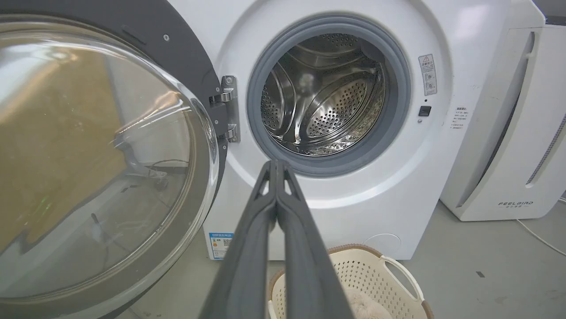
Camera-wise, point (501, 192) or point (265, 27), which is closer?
point (265, 27)
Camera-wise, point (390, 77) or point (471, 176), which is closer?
point (390, 77)
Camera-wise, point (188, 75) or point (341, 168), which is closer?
point (188, 75)
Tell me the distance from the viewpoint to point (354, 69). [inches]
28.8
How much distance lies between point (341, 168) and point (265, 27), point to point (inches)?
13.4
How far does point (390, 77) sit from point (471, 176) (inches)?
24.1
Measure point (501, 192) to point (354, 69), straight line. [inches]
26.7
